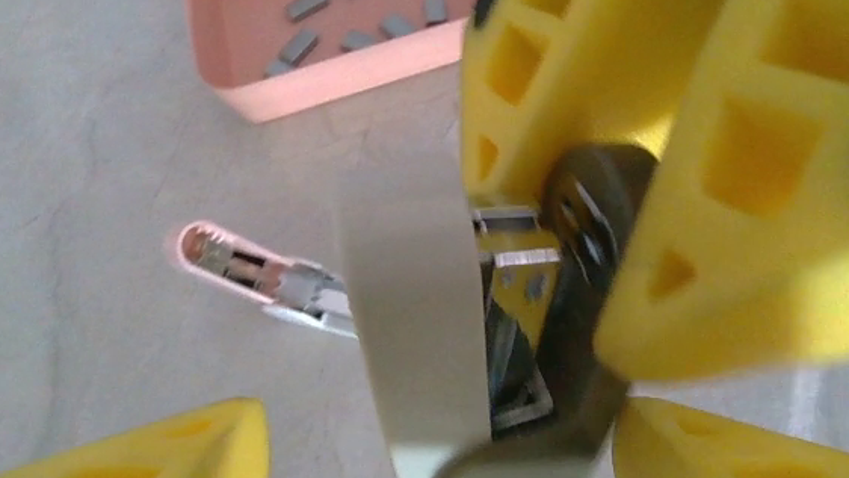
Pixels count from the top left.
From the fingertips, the nearer of the stapler located at (414, 327) and the orange tray located at (339, 91) is the stapler.
